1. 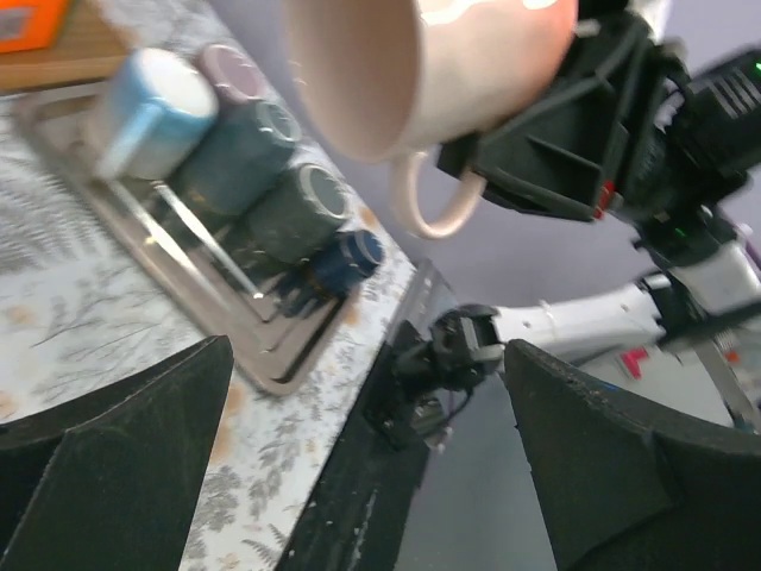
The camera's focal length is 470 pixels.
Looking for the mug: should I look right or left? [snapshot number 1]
left
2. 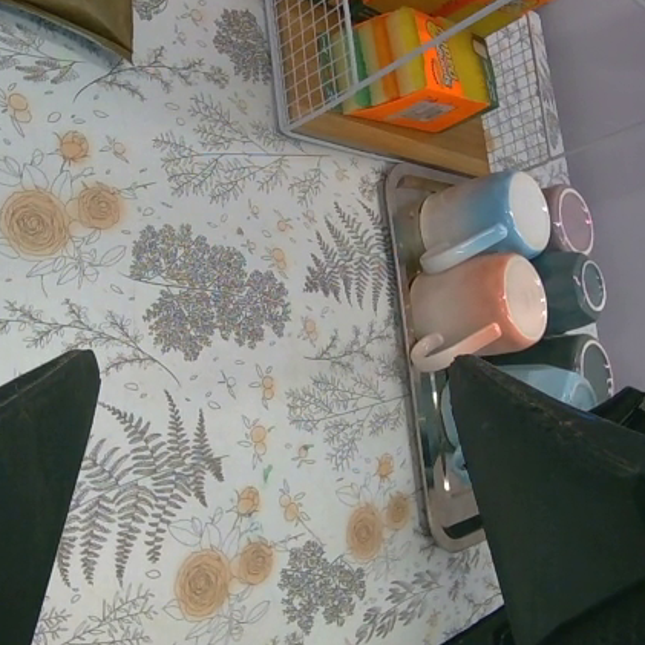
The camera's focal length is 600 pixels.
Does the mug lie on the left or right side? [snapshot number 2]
right
